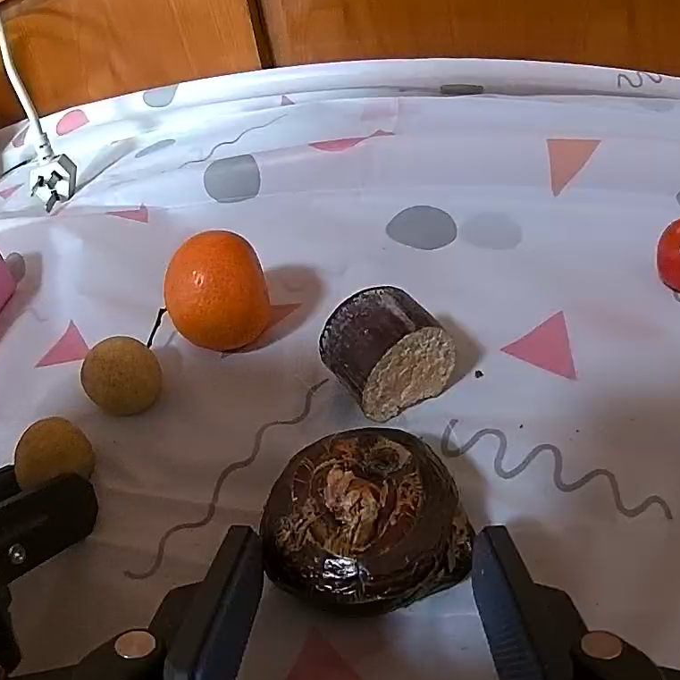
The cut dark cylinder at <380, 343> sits 147 millimetres from the camera.
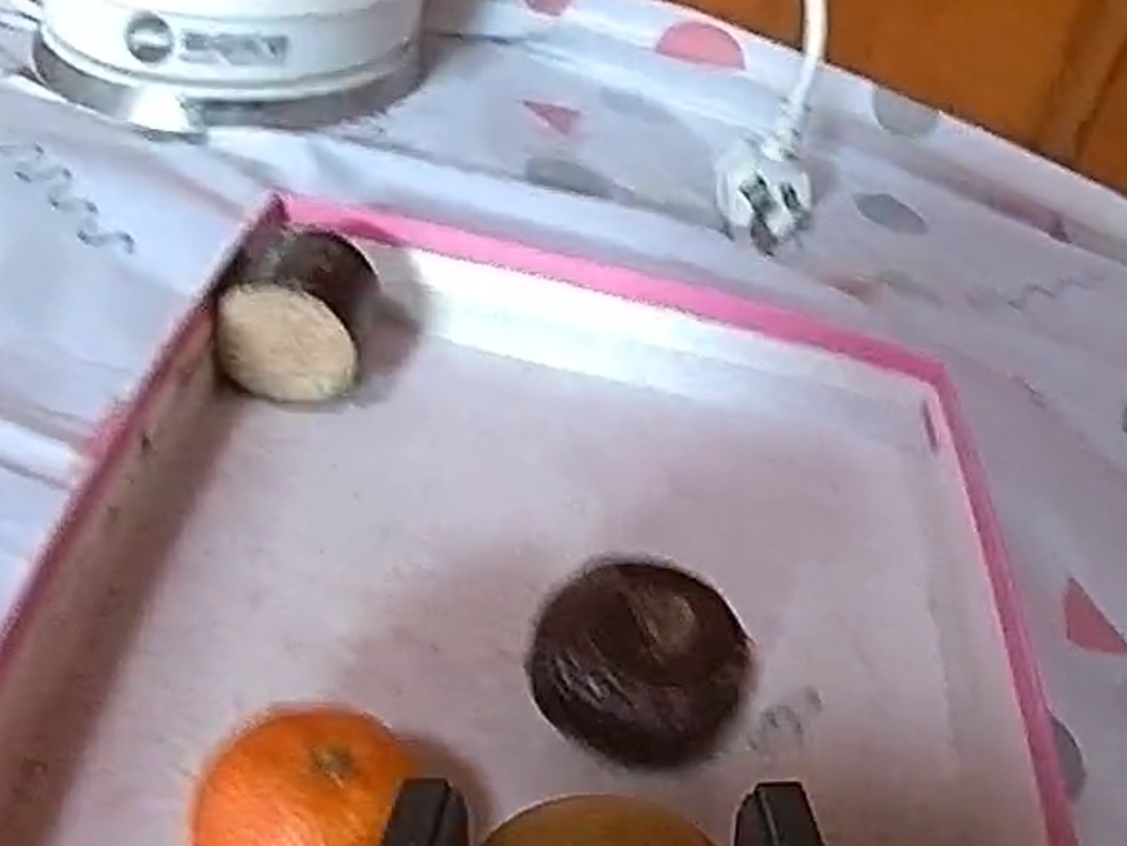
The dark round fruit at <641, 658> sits 213 millimetres from the camera.
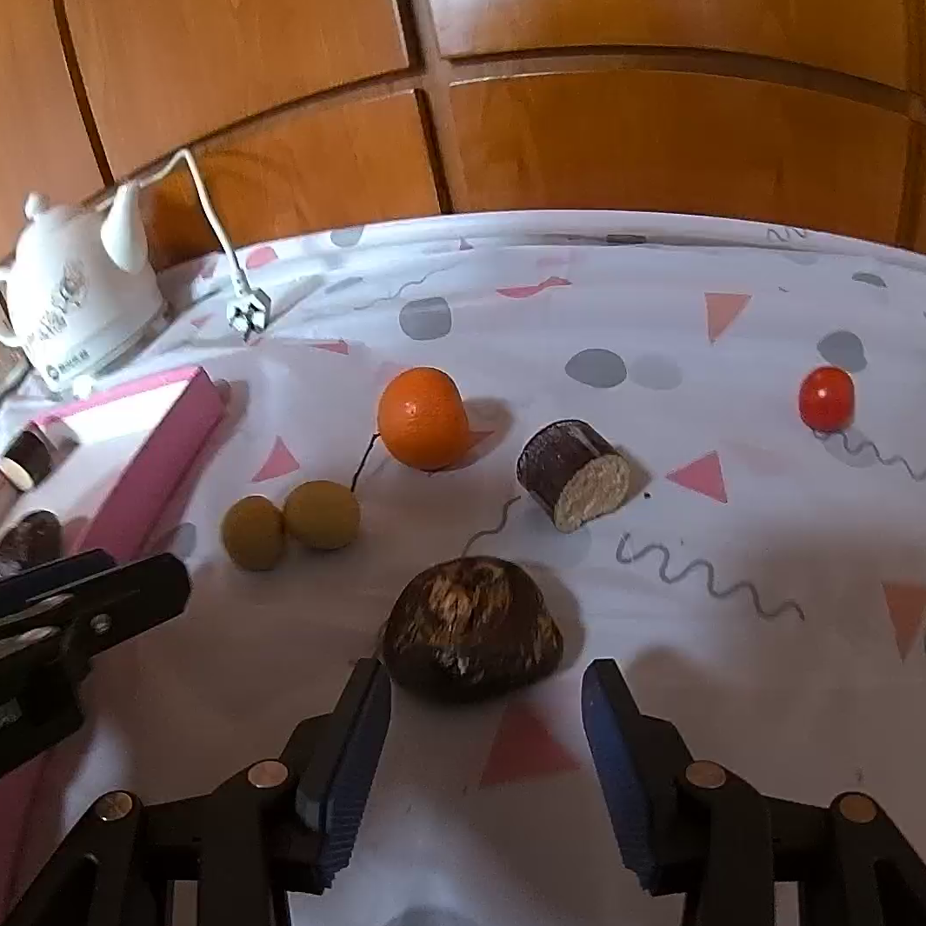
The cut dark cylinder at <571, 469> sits 173 millimetres from the camera.
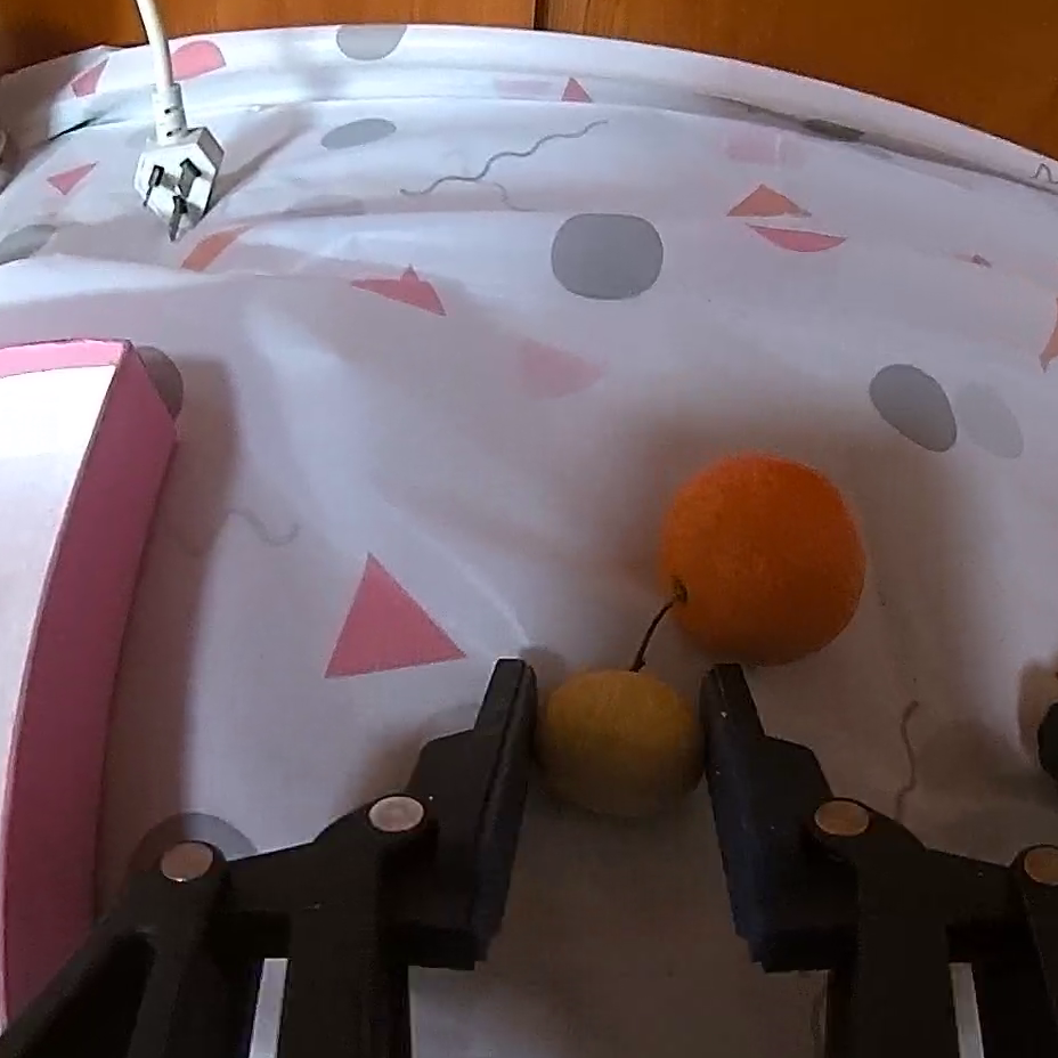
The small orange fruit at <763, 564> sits 118 millimetres from the camera.
